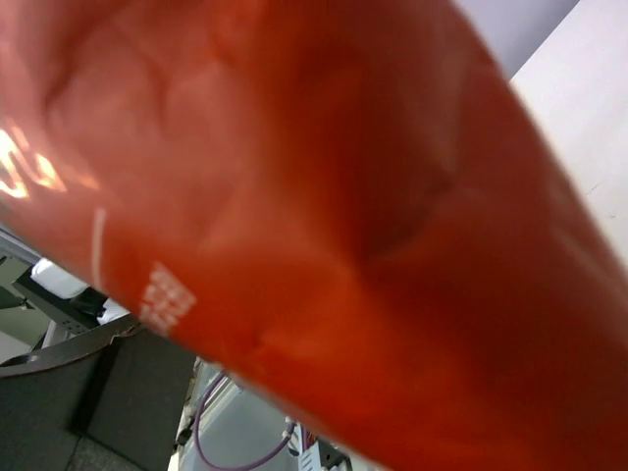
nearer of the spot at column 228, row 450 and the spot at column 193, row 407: spot at column 228, row 450
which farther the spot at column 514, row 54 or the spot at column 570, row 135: spot at column 514, row 54
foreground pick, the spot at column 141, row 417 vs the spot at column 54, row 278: spot at column 141, row 417
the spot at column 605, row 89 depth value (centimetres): 44.6
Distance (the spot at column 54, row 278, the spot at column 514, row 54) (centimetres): 80.3
